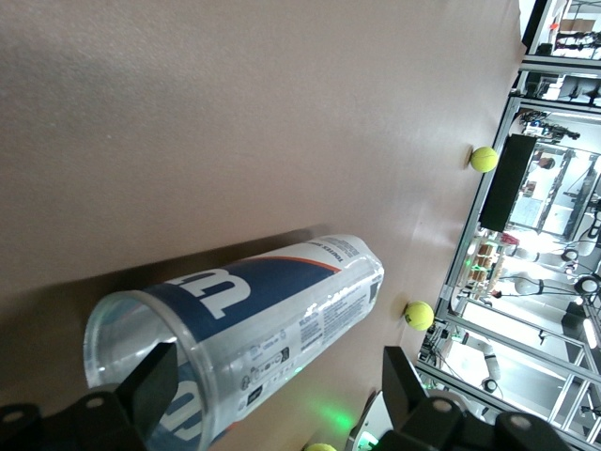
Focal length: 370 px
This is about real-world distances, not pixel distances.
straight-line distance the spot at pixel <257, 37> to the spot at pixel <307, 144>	9.0 cm
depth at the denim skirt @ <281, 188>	not in frame
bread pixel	not in the image
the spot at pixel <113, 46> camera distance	13.4 cm
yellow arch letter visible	no
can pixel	<253, 329>
